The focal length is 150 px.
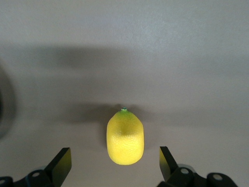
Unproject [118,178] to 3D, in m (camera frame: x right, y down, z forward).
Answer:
(-0.015, 0.175, 0.310)

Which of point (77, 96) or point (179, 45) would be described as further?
point (77, 96)

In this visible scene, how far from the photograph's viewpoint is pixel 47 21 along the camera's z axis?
0.220 meters

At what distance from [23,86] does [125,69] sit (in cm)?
17.2

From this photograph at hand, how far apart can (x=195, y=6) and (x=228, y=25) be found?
6.0cm

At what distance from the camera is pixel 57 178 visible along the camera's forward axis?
11.8 centimetres

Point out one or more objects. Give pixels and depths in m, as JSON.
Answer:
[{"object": "lemon", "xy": [125, 136], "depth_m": 0.216}]

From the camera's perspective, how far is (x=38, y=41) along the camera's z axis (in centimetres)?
22.7

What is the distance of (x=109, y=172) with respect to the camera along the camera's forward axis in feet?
0.999

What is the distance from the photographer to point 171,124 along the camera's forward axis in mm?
274

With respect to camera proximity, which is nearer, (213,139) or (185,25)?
(185,25)

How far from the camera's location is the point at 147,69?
0.244 meters

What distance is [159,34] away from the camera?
22.8cm

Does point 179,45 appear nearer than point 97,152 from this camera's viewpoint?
Yes

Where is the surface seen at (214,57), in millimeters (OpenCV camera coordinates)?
(143, -59, 240)

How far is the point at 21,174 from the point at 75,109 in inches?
7.34

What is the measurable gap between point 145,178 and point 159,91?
0.626 feet

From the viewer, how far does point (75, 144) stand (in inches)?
11.13
